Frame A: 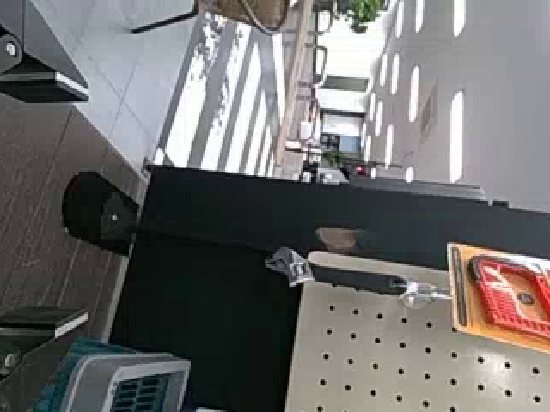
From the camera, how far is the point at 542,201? 270.9 cm
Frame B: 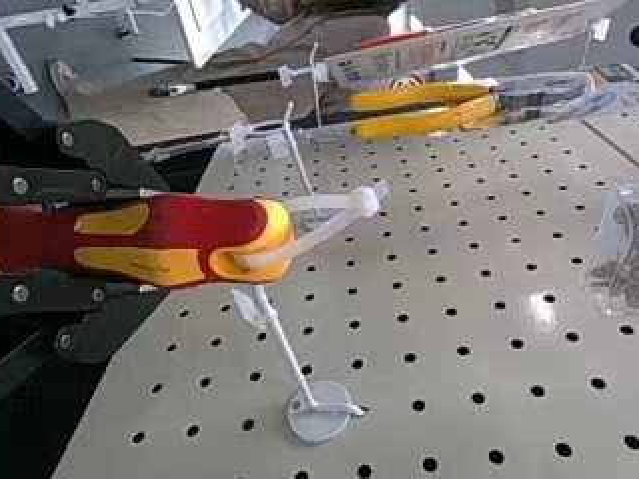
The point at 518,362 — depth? 21.9 cm
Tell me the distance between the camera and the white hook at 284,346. 18.5 cm
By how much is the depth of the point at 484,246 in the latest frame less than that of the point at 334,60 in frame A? 392.8 cm
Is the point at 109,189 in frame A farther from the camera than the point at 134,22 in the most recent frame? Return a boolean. false
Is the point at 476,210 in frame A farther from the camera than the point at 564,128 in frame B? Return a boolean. true
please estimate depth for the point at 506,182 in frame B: 35.6 cm
